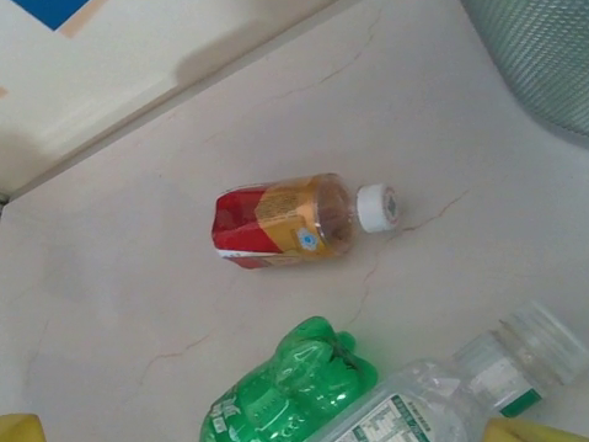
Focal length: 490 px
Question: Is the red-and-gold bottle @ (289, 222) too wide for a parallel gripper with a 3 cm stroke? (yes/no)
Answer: yes

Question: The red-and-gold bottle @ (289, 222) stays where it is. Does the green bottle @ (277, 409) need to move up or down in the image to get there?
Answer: up

